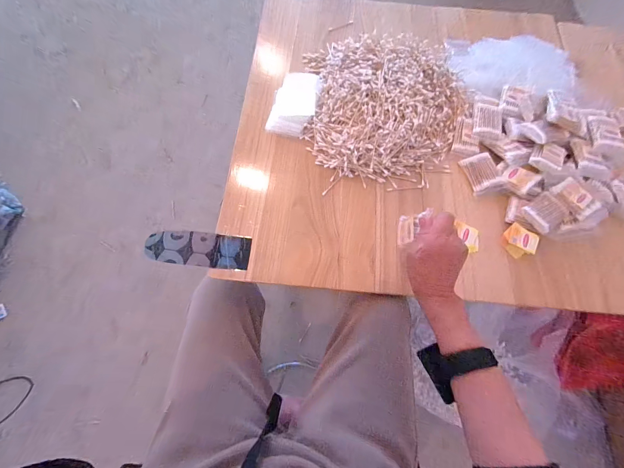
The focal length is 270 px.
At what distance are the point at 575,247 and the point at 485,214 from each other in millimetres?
168

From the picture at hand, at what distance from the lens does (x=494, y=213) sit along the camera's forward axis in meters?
0.52

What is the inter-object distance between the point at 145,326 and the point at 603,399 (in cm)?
149.3

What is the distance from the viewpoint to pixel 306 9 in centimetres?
68.4

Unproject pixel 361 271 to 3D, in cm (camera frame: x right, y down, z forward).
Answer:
(8.8, 6.7, 47.6)

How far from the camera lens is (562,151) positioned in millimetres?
517

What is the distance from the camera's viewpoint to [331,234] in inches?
19.55

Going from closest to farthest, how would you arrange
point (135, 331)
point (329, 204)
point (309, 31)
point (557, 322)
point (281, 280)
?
point (281, 280), point (329, 204), point (309, 31), point (557, 322), point (135, 331)

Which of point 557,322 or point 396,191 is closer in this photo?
point 396,191

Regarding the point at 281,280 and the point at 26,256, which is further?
the point at 26,256

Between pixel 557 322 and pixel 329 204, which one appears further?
pixel 557 322

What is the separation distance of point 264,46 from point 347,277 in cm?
57.4

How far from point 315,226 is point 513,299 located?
0.37 metres

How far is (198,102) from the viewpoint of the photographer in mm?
1188

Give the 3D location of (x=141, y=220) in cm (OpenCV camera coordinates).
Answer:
(-65.2, -5.0, 102.4)

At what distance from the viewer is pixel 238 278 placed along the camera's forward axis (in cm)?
46.3

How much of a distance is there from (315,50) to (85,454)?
124.4 centimetres

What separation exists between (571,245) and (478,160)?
22.8 cm

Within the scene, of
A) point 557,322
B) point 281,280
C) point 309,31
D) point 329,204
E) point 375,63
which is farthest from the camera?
point 557,322

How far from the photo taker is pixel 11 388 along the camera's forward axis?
800 mm

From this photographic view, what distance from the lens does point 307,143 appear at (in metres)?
0.55

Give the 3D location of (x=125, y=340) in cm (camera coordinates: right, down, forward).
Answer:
(-63.4, 36.1, 90.8)

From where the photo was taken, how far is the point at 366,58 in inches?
23.03
